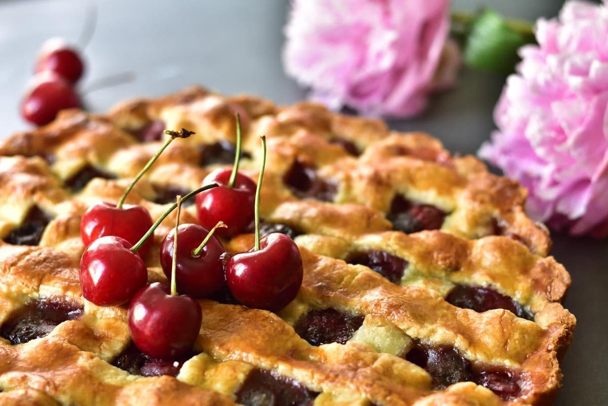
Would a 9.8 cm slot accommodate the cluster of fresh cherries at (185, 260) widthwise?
Yes.
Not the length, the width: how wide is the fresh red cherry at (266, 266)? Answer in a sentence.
The span of the fresh red cherry at (266, 266) from edge to edge is 2.3 cm.
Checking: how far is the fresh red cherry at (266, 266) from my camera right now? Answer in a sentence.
In camera coordinates, the fresh red cherry at (266, 266) has a depth of 33.5 cm.
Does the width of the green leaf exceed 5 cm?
No.
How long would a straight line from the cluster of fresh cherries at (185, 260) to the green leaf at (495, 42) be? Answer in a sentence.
The straight-line distance between the cluster of fresh cherries at (185, 260) and the green leaf at (495, 42) is 24.3 cm.
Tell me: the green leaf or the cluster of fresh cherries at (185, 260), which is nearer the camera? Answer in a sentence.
Of the green leaf and the cluster of fresh cherries at (185, 260), the camera is closer to the cluster of fresh cherries.
